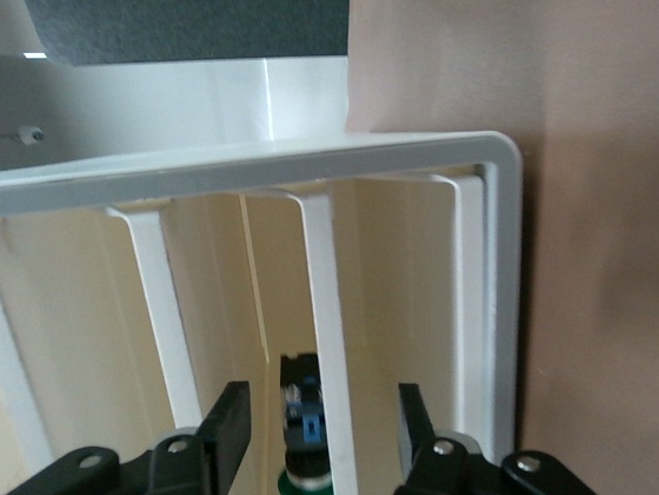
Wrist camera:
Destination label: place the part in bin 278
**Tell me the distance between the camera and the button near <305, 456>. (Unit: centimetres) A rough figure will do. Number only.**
23

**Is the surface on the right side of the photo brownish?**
Yes, it is

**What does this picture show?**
Two black gripper fingers reach towards a white-framed container with pale ribs, which holds a small black part with blue and green pieces, beside a brownish surface.

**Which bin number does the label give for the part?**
Bin 278

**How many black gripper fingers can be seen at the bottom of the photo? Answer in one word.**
Two

